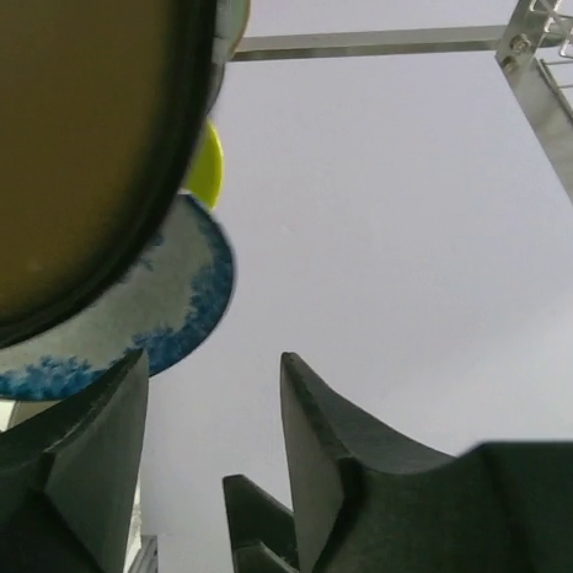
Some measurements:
forward distance from the jaw tips along the gripper's pointing direction to the blue-and-white bowl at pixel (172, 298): 3.9 cm
required lateral move for the blue-and-white bowl: left
